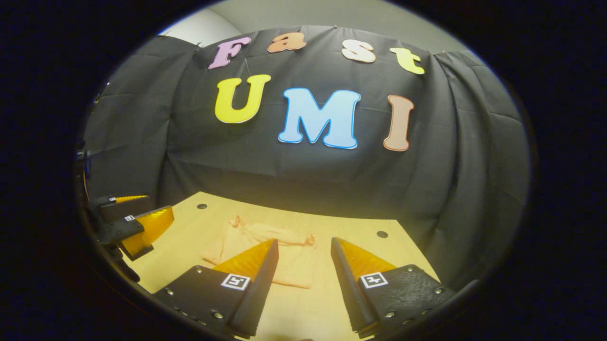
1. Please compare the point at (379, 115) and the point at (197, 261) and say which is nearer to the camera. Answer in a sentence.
Between the point at (379, 115) and the point at (197, 261), the lens is nearest to the point at (197, 261).
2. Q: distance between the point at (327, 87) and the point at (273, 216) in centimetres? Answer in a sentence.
As the crow flies, the point at (327, 87) to the point at (273, 216) is 70.6 cm.
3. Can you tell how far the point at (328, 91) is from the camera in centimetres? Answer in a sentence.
The camera sees the point at (328, 91) at a depth of 59.2 cm.
